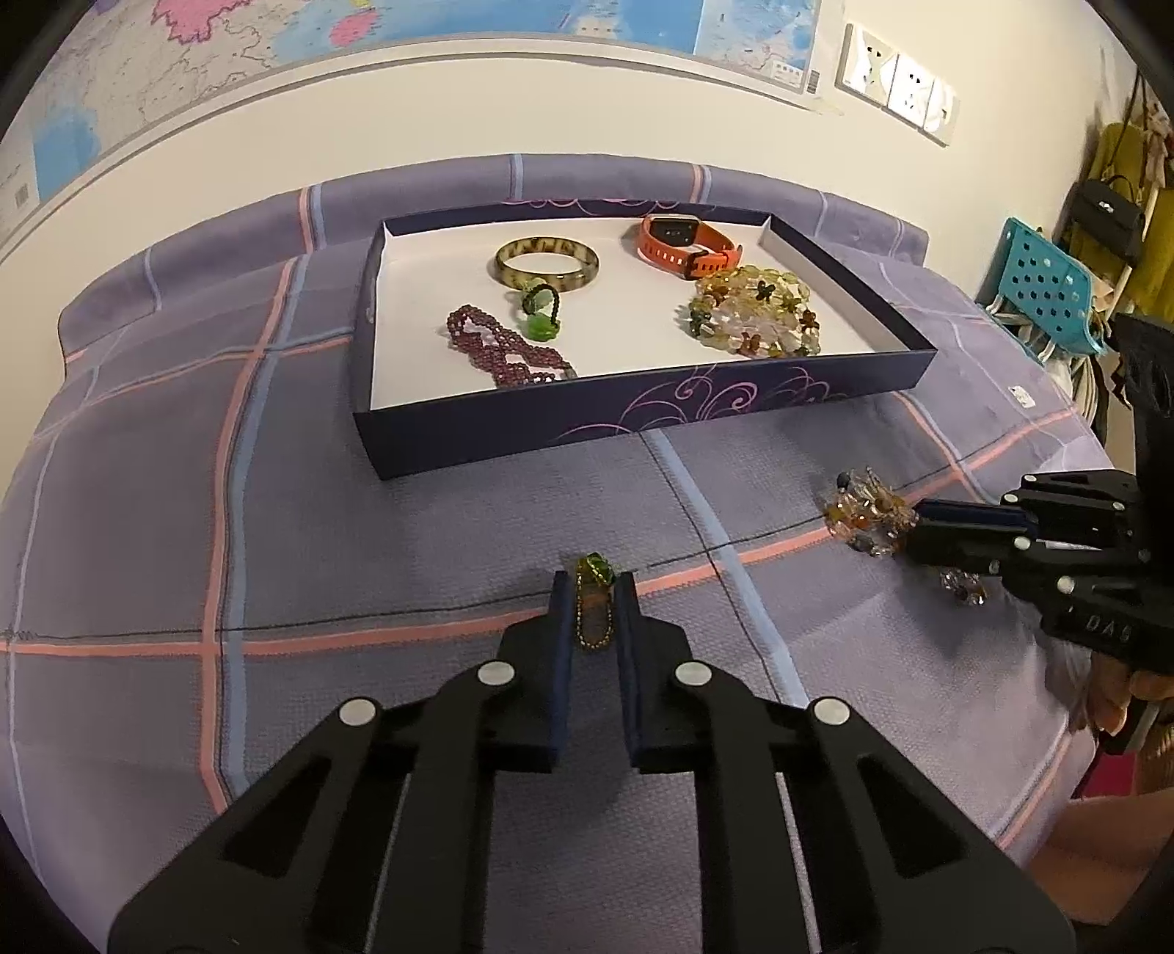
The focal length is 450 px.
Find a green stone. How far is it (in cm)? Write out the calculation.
Position in the image: (593, 588)
Opposite edges: (594, 552), (596, 650)
Size in pixels = √((596 − 594)² + (650 − 552)²) = 98 px
True size ≈ 2.9 cm
Distance from the camera = focal length × true size / size in pixels = 450 × 2.9 / 98 = 13.3 cm
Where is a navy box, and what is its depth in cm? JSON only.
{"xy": [630, 423], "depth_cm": 16.7}
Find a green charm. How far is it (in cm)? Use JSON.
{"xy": [542, 318], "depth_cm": 19.8}
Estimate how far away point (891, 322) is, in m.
0.23
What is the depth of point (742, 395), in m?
0.17
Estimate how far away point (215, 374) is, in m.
0.17
